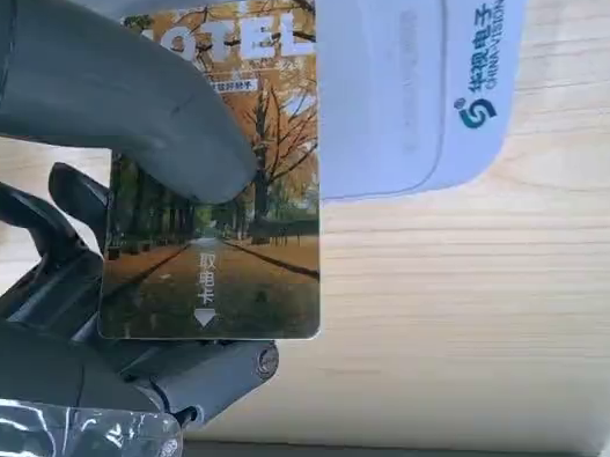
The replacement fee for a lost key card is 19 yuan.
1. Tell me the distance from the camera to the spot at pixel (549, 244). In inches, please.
Estimated at 9.2 inches.
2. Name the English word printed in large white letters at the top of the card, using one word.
MOTEL
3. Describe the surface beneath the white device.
light wood-grain tabletop
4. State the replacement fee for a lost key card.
The replacement fee is 19 yuan.
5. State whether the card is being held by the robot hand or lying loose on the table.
held by the hand
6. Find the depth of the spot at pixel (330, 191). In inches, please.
It's about 6.8 inches away.
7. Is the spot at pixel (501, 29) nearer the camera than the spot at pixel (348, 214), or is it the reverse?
The spot at pixel (501, 29), I think.
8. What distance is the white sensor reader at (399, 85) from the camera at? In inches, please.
The camera is 5.9 inches from the white sensor reader at (399, 85).
